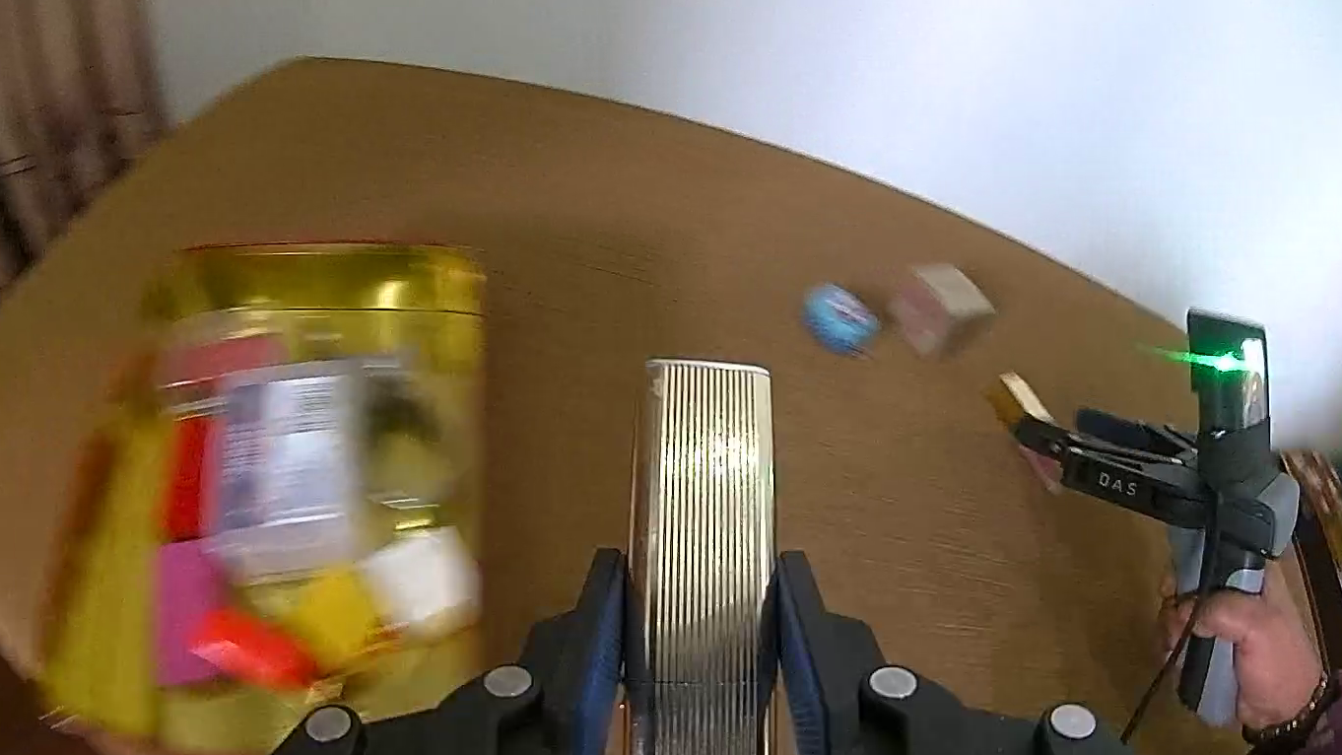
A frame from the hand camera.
Input: Is the breadth of the blue tin at (838,313) smaller than 3 cm?
Output: No
Input: Tell which is farther away: the ribbed silver case at (705,541) or the blue tin at (838,313).
Output: The blue tin
